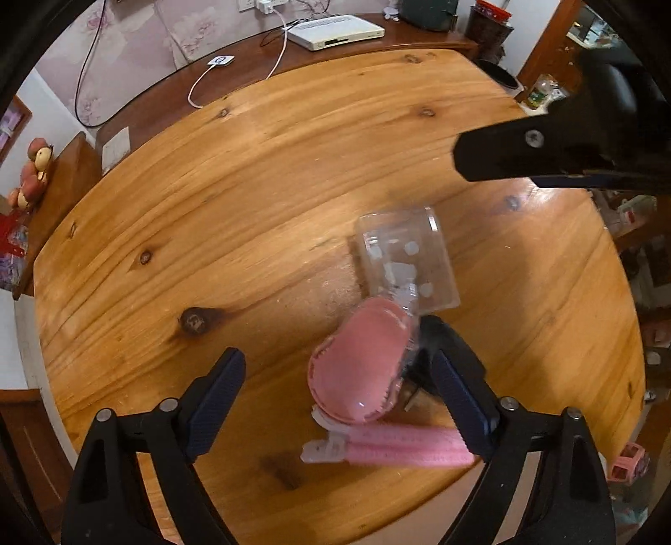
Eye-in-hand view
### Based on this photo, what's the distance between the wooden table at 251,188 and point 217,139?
About 6.9 cm

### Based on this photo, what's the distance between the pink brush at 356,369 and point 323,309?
About 4.7 cm

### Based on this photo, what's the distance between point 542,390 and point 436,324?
About 13.0 cm

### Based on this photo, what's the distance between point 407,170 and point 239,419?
About 20.8 cm

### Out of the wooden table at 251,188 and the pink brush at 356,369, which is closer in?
The pink brush

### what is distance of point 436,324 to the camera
About 13.0 cm

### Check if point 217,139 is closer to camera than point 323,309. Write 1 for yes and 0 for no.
0

